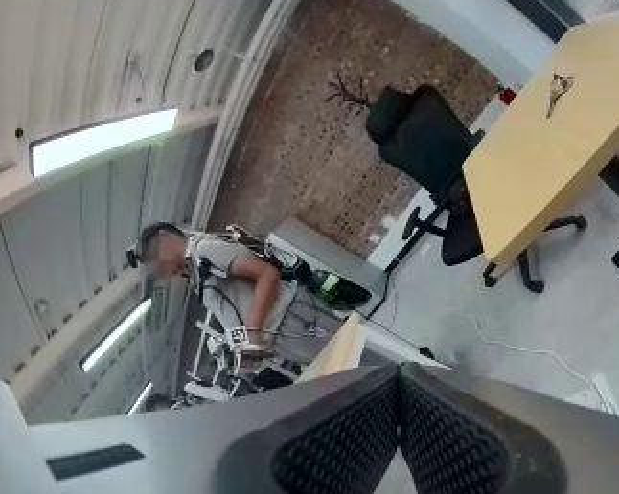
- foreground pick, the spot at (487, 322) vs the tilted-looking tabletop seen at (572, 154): The tilted-looking tabletop seen at (572, 154)
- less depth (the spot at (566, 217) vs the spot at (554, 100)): The spot at (554, 100)
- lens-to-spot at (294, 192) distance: 12.2 ft
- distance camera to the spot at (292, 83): 9.9 ft
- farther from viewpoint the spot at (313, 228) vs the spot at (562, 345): The spot at (313, 228)
